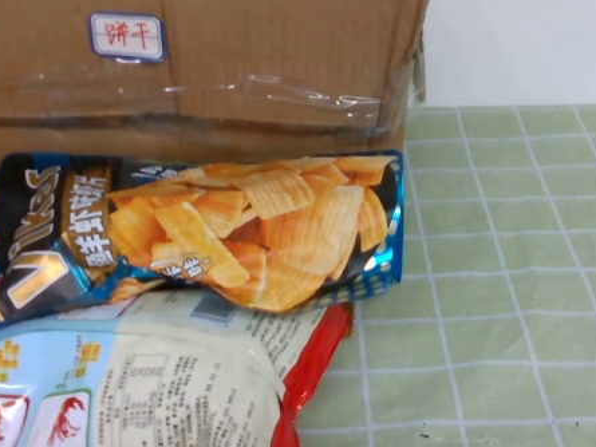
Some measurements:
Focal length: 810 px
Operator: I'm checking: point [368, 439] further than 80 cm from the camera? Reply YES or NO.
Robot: NO
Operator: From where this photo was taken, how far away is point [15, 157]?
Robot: Around 47.0 cm
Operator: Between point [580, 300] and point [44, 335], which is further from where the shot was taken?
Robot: Point [580, 300]
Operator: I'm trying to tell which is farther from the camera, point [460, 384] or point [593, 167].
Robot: Point [593, 167]
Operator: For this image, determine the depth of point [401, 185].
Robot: Around 42.4 cm
